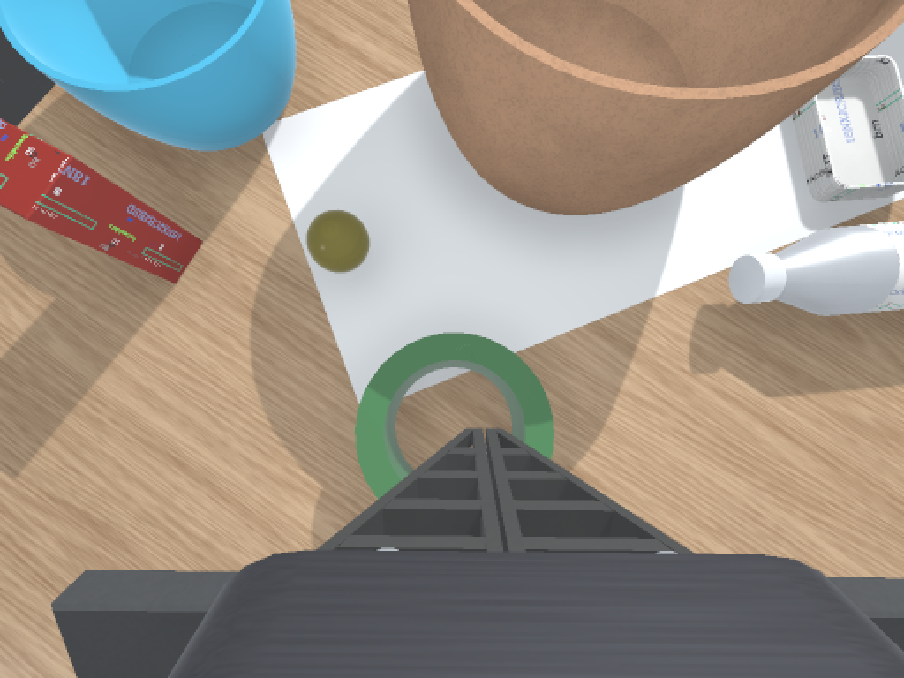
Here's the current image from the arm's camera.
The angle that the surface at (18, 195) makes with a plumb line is 90°.
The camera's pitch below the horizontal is 81°.
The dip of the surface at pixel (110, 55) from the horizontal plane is 69°.
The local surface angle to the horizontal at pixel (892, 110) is 90°.
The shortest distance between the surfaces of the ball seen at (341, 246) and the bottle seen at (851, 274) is 236 mm.
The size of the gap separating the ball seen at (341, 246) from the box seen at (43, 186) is 80 mm.
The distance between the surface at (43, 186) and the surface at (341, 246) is 133 mm.
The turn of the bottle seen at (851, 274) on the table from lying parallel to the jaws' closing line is 6°.
